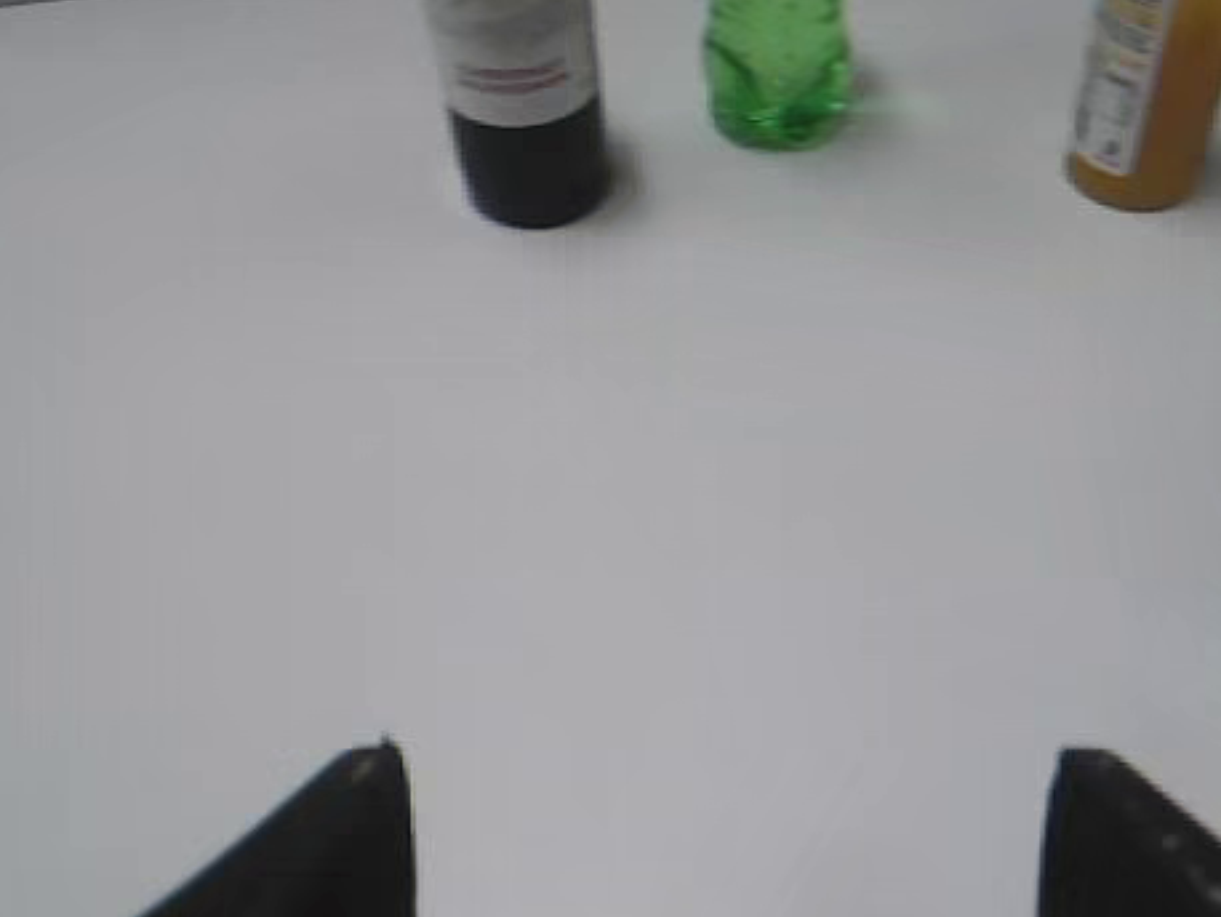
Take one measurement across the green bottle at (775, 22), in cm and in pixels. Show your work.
True size ≈ 5.7 cm
Edge pixels: (710, 22), (843, 22)
Size in pixels = 843 - 710 = 133 px
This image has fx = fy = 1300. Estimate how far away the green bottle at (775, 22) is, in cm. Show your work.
Depth = focal length * true size / size in pixels = 1300 * 5.7 / 133 = 55.7 cm
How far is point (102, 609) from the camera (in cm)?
43.7
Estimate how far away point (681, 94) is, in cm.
62.0
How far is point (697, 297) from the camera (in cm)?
52.7
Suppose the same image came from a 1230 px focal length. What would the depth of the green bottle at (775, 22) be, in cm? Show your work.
Depth = focal length * true size / size in pixels = 1230 * 5.7 / 133 = 52.7 cm
